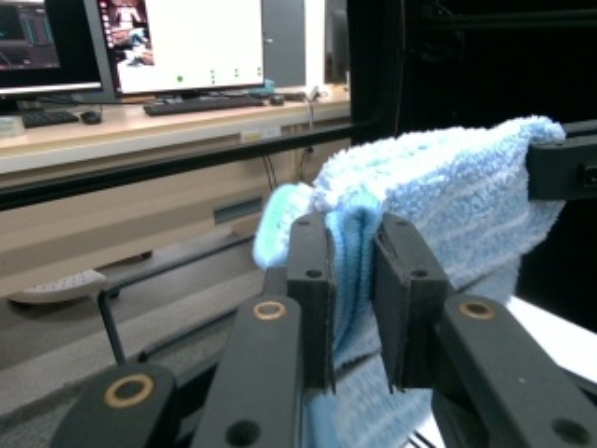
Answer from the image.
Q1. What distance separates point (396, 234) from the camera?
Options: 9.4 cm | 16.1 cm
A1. 9.4 cm

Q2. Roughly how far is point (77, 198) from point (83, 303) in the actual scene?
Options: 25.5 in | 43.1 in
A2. 25.5 in

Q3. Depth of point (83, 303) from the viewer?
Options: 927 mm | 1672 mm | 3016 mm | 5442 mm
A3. 1672 mm

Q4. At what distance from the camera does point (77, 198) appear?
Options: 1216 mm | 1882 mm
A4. 1216 mm

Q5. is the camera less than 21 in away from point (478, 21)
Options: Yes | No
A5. No

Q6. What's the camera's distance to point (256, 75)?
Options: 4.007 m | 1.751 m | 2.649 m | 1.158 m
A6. 1.751 m

